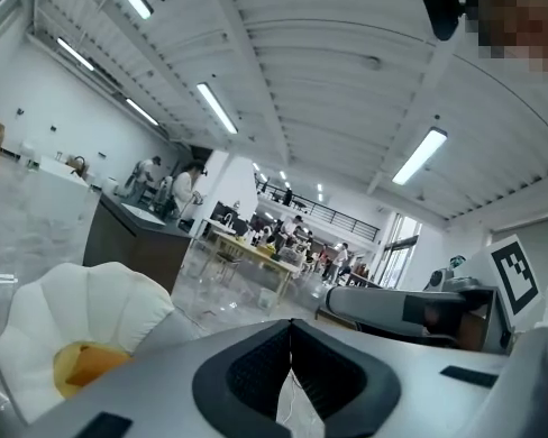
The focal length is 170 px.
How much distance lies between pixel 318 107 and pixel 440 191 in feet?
8.166

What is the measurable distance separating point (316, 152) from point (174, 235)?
3.019 meters

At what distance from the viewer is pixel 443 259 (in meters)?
2.398

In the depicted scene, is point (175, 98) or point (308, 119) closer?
point (308, 119)

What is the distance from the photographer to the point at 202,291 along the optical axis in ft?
6.792

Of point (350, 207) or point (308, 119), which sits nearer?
point (308, 119)

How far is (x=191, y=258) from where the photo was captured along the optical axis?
10.113ft

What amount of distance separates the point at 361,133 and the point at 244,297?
3.080 metres

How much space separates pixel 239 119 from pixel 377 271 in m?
5.572

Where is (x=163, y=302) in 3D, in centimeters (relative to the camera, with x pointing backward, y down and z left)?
(-74.1, 41.7, 57.9)

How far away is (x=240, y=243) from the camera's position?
8.561 ft

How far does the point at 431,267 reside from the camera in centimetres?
265.2

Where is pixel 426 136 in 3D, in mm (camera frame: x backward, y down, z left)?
(-1243, -874, -1494)

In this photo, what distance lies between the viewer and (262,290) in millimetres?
2476

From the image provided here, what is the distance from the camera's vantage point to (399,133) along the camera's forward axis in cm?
170.5

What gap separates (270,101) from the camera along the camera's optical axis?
95.21 inches

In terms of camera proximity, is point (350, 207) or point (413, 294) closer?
point (413, 294)

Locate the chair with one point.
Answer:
(69, 303)
